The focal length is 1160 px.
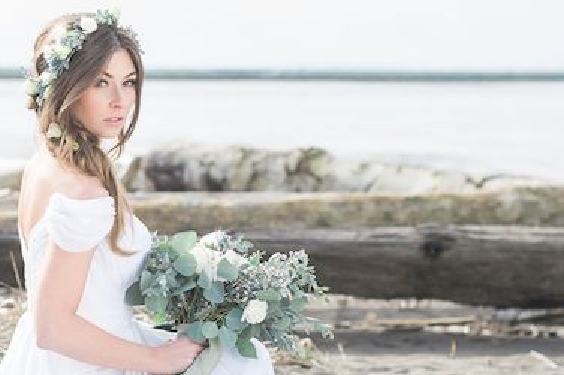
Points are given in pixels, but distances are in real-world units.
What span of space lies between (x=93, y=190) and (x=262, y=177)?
23.3 feet

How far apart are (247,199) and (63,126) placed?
171 inches

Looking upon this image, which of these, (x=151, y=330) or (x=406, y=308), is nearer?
(x=151, y=330)

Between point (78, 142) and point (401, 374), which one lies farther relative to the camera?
point (401, 374)

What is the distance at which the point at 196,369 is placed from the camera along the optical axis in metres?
3.01

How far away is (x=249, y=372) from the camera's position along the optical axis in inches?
121

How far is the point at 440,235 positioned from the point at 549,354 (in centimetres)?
84

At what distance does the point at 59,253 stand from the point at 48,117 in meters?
0.41

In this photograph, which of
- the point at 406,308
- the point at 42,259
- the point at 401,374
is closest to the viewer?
the point at 42,259

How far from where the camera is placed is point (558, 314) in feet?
21.5

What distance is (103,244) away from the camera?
9.65 feet

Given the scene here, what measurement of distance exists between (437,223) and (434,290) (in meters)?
0.77

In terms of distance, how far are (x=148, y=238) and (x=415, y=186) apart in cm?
676

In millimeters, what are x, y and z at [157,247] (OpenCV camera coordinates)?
(-329, 159, 3071)

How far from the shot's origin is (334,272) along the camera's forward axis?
6.40m

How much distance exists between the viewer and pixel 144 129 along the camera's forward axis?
72.0 feet

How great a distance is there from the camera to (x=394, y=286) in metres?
6.36

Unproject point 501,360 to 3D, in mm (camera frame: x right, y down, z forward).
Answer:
(1109, 875, 5942)

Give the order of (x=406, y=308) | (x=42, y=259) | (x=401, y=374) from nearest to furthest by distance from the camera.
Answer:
(x=42, y=259) → (x=401, y=374) → (x=406, y=308)

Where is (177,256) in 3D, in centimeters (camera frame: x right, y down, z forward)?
(-27, 18, 303)

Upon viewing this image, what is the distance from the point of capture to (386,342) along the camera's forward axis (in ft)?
20.8

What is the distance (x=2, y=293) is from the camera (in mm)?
7237

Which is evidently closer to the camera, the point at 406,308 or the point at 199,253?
the point at 199,253
